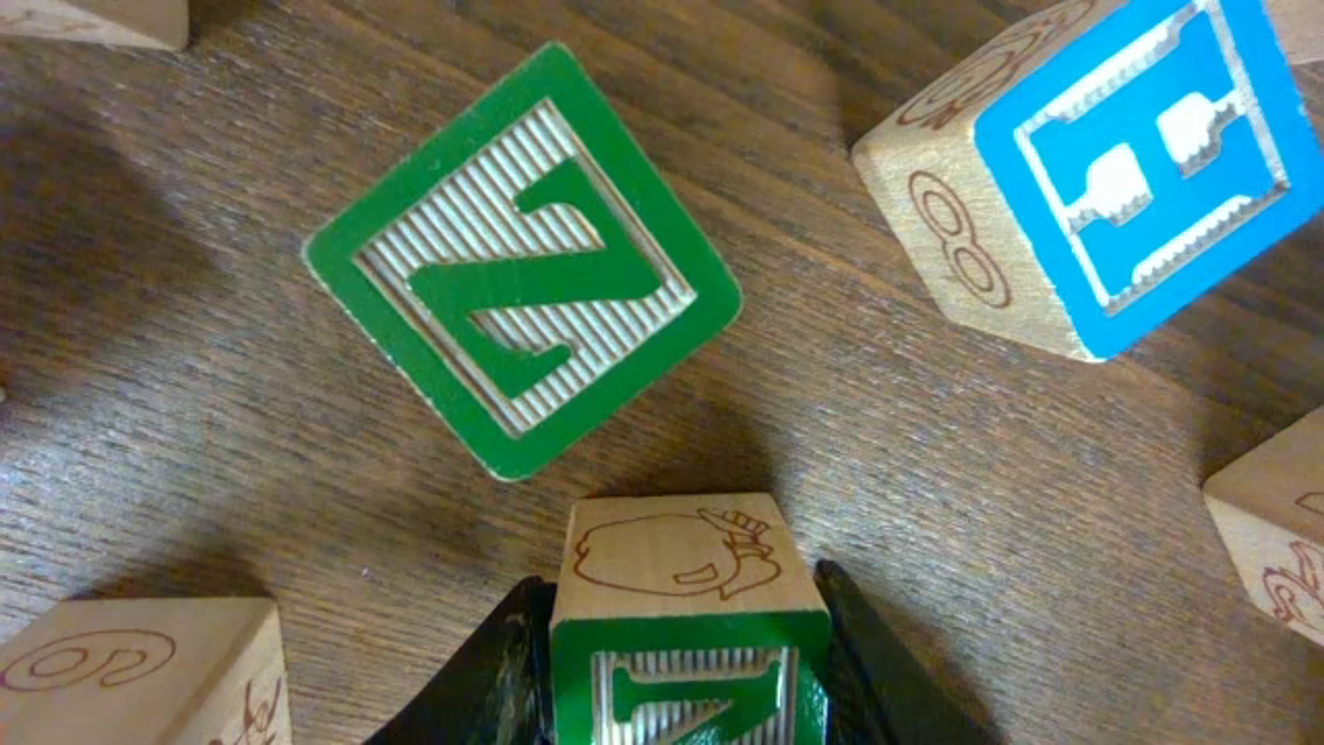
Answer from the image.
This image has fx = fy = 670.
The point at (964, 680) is 0.0 centimetres above the table.
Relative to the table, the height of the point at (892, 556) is 0.0 centimetres.
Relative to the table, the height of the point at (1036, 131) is 3.1 centimetres.
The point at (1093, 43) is 3.1 centimetres above the table.
